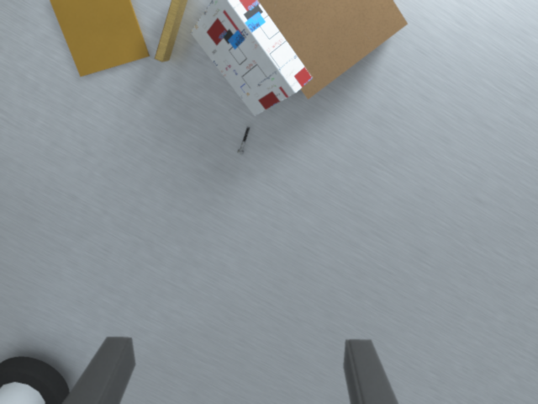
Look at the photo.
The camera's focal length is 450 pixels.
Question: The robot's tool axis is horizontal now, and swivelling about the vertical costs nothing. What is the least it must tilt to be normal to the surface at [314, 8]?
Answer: 90°

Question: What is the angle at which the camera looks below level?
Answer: 69°

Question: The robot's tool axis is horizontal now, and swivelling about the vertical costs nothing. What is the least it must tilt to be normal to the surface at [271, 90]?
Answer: 37°

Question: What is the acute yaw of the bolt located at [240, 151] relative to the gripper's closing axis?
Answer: 72°

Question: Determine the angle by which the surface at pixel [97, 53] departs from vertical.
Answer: 90°

